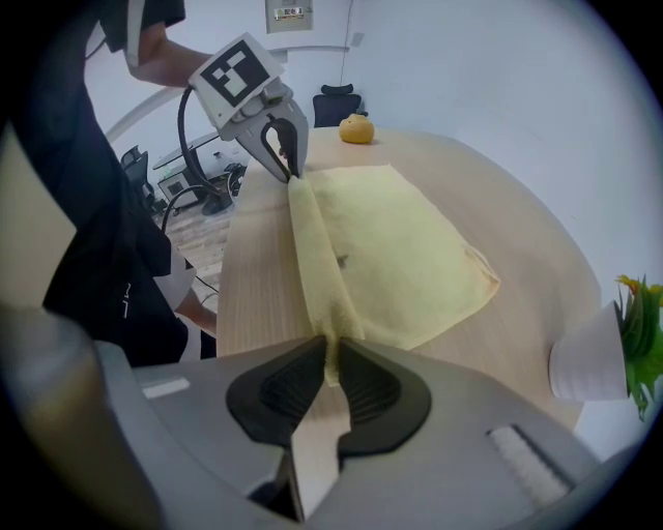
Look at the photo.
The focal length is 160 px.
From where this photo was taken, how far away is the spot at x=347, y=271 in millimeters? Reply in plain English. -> Measured from the camera, the spot at x=347, y=271 is 143 millimeters away.
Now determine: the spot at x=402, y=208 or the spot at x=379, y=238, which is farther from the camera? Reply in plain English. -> Out of the spot at x=402, y=208 and the spot at x=379, y=238, the one further from the camera is the spot at x=402, y=208.
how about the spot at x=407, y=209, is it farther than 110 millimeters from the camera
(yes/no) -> yes
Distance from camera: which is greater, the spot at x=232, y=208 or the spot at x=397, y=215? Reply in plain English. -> In terms of distance to the camera, between the spot at x=232, y=208 and the spot at x=397, y=215 the larger belongs to the spot at x=232, y=208.
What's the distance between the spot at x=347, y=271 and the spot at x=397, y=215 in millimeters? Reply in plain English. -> The spot at x=347, y=271 and the spot at x=397, y=215 are 108 millimeters apart.
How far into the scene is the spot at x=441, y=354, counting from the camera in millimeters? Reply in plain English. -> Seen from the camera, the spot at x=441, y=354 lies at a depth of 101 millimeters.
